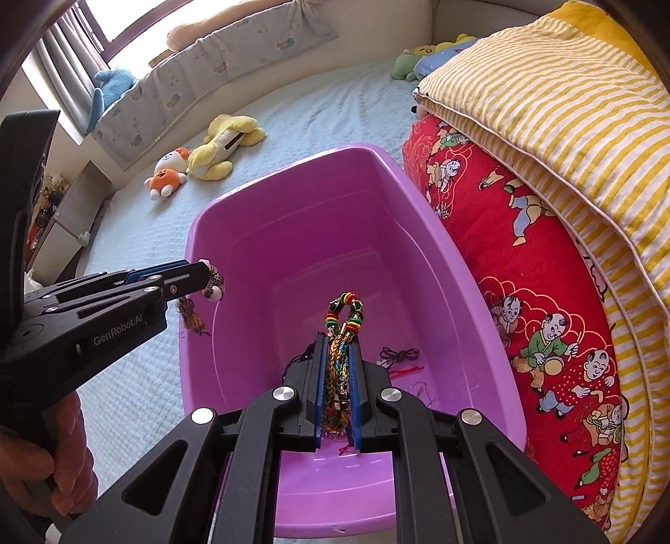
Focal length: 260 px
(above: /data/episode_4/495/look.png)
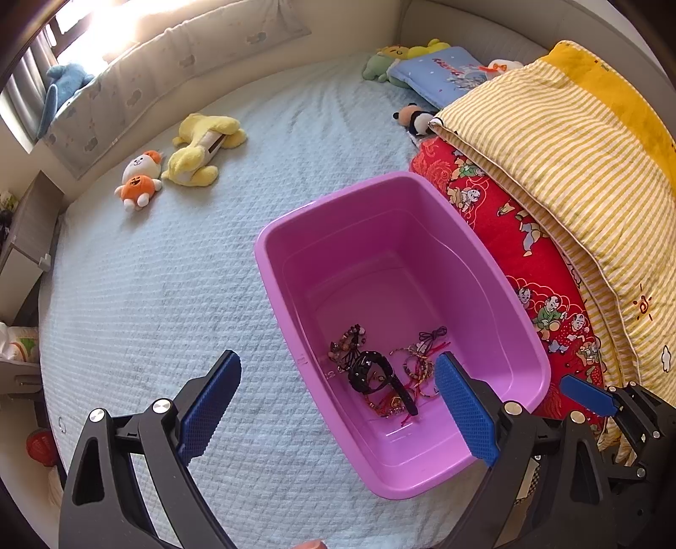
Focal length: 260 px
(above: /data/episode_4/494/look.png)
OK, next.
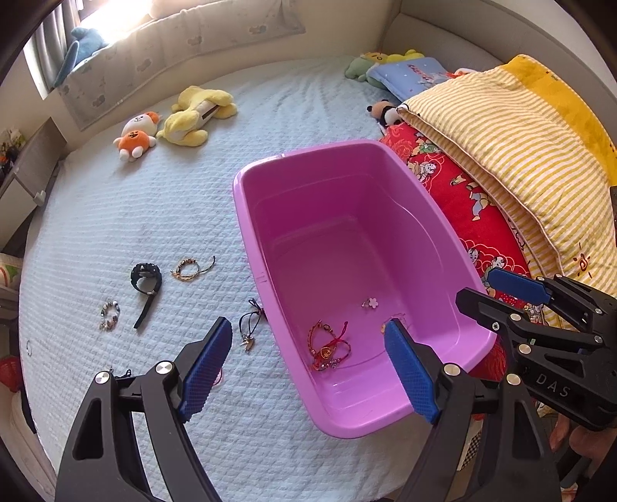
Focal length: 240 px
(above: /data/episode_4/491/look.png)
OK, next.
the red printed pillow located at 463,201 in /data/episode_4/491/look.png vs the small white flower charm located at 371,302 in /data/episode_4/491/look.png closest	red printed pillow
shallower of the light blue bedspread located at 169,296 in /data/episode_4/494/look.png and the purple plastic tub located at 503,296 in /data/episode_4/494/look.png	purple plastic tub
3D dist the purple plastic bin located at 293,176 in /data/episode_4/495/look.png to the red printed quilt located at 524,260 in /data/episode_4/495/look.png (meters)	0.255
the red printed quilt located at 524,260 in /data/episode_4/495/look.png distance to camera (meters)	0.164
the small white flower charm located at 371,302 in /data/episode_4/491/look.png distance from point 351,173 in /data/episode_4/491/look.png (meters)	0.229
